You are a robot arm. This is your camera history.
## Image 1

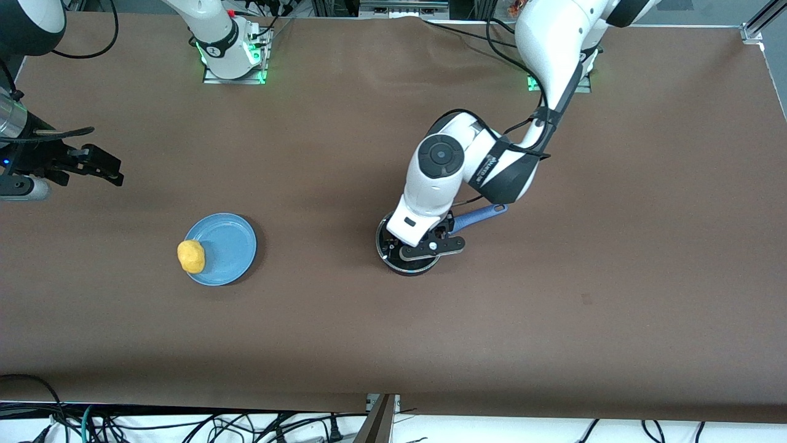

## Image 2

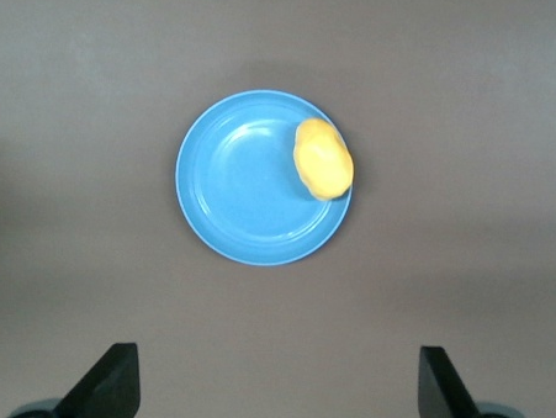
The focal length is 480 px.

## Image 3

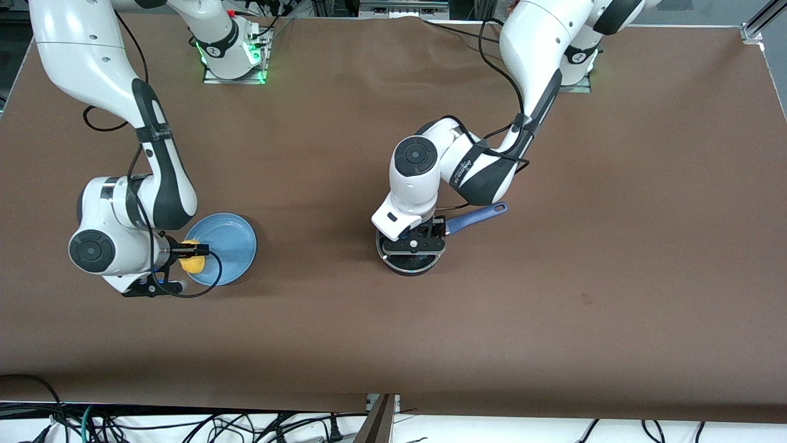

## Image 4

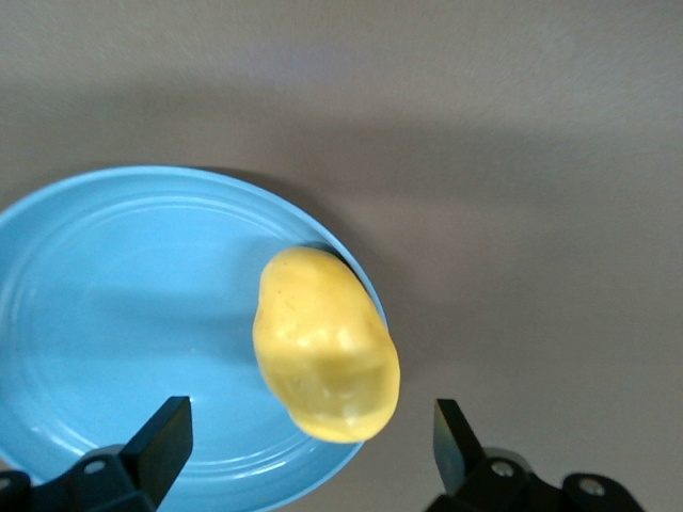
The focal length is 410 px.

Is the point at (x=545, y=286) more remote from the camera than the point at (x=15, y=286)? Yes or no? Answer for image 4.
Yes.
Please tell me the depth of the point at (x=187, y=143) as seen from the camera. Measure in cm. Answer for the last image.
18.4 cm.
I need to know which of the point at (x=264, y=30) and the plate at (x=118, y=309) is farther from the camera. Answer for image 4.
The plate at (x=118, y=309).
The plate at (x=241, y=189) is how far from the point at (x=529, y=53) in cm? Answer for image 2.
36.9 cm.
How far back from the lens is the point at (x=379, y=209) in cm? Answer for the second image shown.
55.9 cm.
